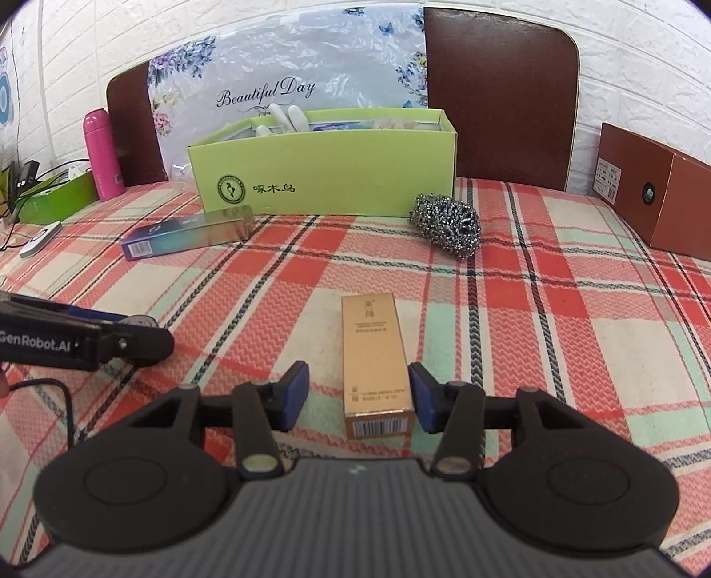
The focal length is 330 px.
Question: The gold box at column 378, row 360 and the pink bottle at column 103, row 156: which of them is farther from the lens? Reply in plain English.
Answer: Probably the pink bottle.

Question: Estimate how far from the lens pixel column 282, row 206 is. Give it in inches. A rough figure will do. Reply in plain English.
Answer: Depth: 13 inches.

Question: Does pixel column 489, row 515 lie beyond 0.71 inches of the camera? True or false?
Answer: true

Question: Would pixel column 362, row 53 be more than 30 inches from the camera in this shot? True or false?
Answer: false

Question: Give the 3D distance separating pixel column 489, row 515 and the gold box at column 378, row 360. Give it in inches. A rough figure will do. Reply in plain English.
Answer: Around 4 inches, point to point.

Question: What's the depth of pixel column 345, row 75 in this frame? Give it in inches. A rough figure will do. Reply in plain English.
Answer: Approximately 15 inches.

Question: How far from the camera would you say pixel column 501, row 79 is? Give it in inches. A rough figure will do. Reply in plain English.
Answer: About 13 inches.

